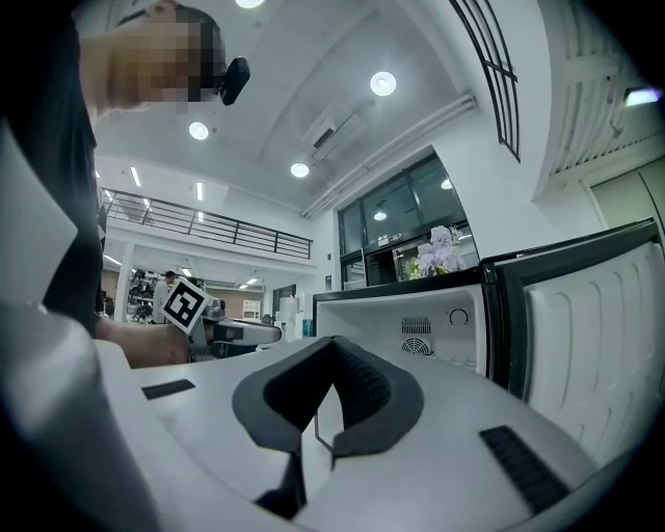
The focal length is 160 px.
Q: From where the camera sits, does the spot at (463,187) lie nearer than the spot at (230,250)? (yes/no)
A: Yes
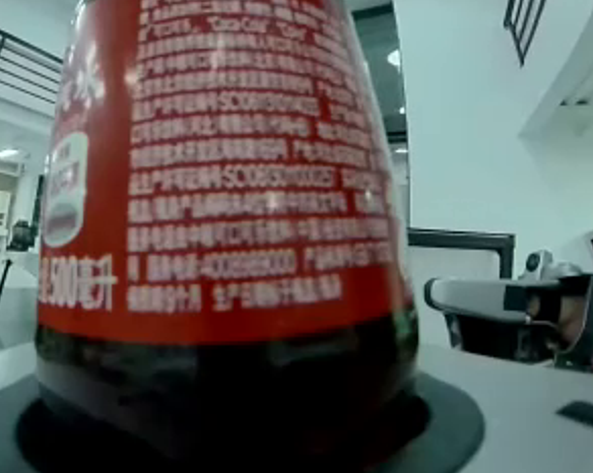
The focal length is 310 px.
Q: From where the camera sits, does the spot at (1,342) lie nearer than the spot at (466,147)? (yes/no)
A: Yes
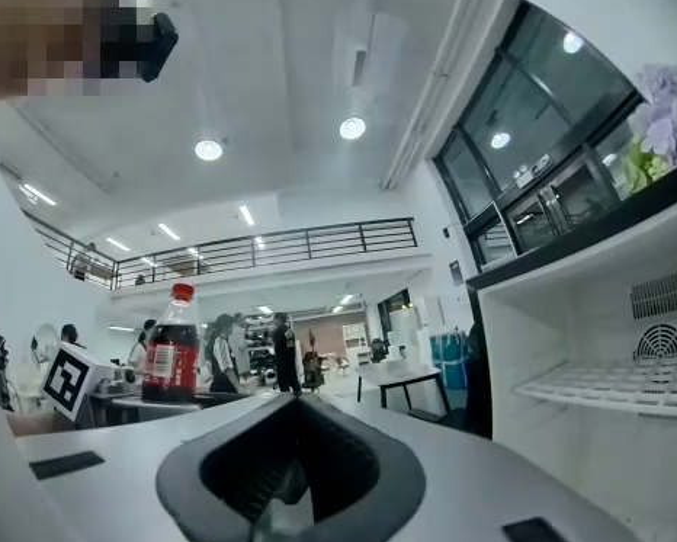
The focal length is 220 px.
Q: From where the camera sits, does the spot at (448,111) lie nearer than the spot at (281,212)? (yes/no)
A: Yes
